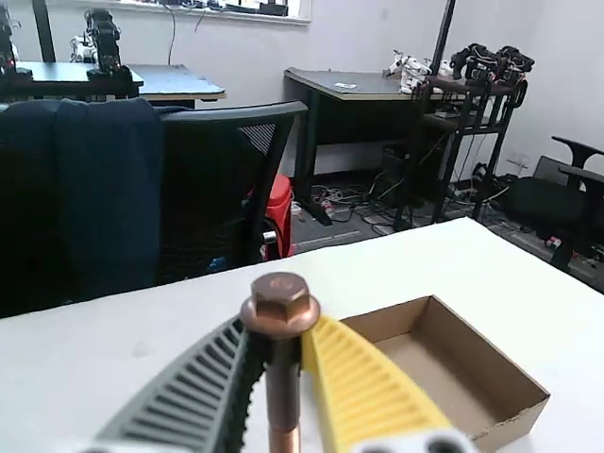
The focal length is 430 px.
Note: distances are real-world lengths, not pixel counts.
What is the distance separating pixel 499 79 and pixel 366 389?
2.38 meters

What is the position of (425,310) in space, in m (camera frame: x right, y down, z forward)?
(0.169, 0.112, 0.591)

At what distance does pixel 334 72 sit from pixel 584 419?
8.203 ft

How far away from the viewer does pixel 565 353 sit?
56.6cm

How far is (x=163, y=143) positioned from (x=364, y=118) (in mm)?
2196

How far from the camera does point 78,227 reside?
2.311 feet

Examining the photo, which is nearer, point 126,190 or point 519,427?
point 519,427

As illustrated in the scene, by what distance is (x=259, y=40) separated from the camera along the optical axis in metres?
2.41

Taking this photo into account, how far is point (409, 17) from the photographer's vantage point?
276.5 centimetres

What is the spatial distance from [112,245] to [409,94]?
195.3cm

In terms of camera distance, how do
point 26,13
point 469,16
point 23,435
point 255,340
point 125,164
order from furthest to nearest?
point 469,16 → point 26,13 → point 125,164 → point 23,435 → point 255,340

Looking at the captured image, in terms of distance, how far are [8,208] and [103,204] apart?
0.545 feet

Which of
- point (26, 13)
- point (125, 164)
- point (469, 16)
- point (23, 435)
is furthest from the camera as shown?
point (469, 16)

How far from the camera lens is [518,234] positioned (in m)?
2.43

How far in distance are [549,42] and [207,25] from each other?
1962 millimetres

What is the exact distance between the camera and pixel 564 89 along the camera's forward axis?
8.119ft

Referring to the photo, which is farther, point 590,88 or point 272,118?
point 590,88

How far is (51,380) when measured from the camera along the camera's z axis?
18.52 inches

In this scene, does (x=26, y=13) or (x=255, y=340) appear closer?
(x=255, y=340)

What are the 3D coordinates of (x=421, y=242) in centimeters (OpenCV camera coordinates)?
(22.6, 2.3, 81.5)

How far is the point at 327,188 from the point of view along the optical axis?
2.87m

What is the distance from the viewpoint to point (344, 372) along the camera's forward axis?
3.70 inches

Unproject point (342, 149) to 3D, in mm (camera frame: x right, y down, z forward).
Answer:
(264, -549, 2910)
